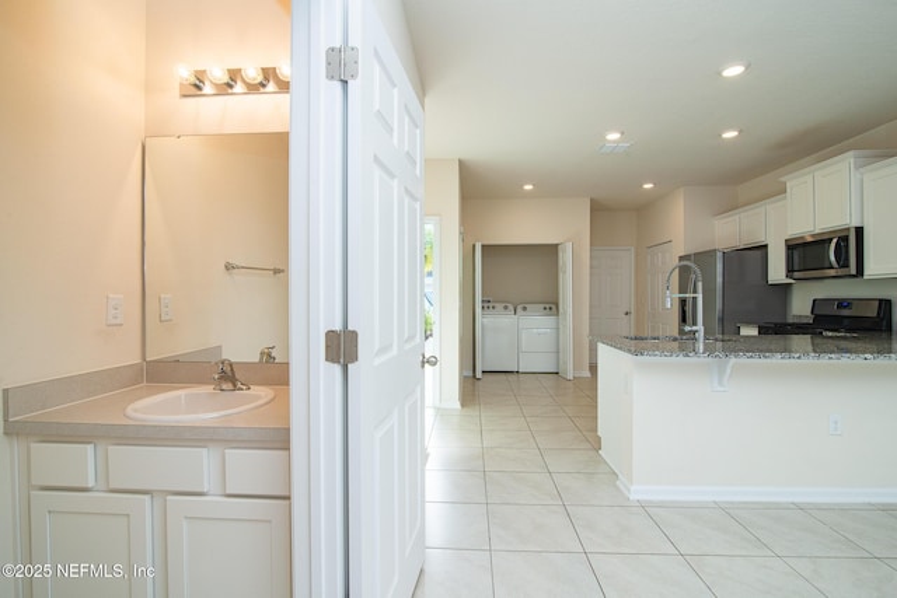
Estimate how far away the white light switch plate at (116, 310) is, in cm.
158.9
